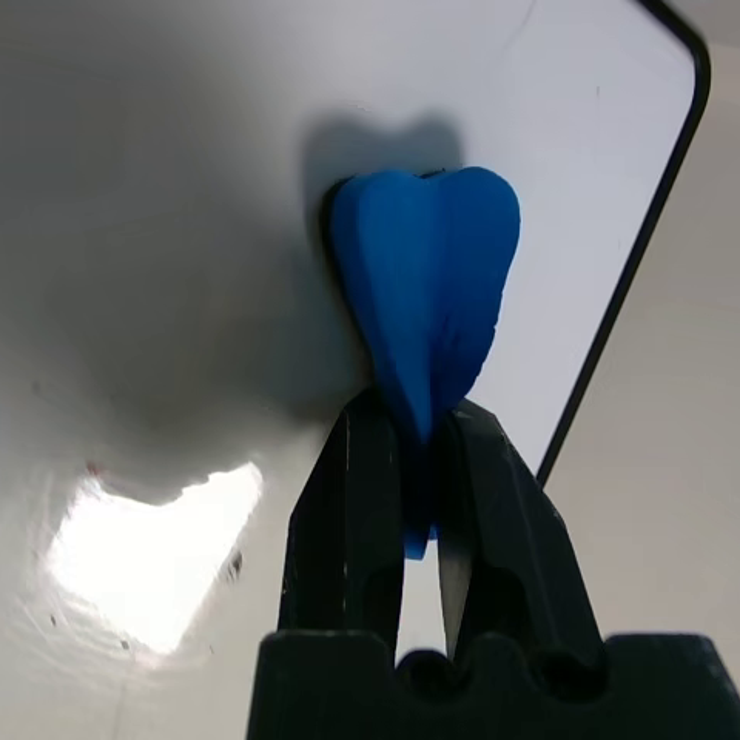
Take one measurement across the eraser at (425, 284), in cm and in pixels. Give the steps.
Actual size ≈ 4.4 cm
Opposite edges: (421, 176), (431, 432)
Size in pixels = √((431 − 421)² + (432 − 176)²) = 256 px
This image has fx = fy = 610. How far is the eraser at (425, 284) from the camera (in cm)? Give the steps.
Distance from the camera = focal length × actual size / size in pixels = 610 × 4.4 / 256 = 10.5 cm
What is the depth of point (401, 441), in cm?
10.9
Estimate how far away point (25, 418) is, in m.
0.095
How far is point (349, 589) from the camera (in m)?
0.073
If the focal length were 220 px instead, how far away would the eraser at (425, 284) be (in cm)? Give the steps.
Distance from the camera = focal length × actual size / size in pixels = 220 × 4.4 / 256 = 3.8 cm
